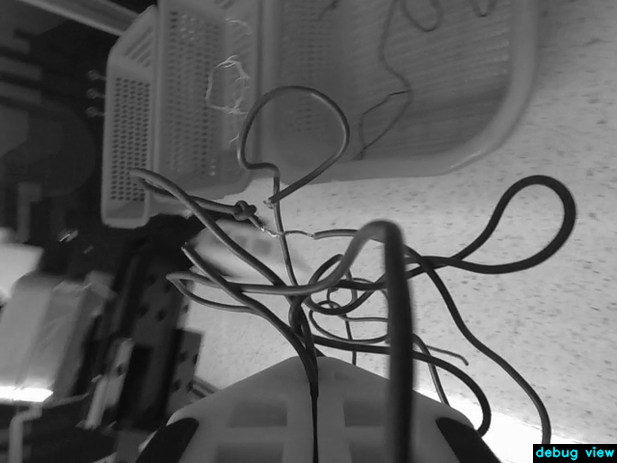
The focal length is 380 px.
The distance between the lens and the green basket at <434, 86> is 36.0 centimeters.
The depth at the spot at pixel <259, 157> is 39.4 centimeters.
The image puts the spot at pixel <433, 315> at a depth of 36.1 centimeters.
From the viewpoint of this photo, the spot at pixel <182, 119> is 59.2 centimeters away.
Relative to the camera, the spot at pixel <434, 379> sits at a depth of 34.7 centimeters.
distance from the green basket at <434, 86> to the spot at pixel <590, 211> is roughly 17.5 centimeters
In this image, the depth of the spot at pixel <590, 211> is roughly 27.5 centimeters.
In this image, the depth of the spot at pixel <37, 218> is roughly 69.9 centimeters.
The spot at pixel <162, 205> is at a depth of 59.8 centimeters.
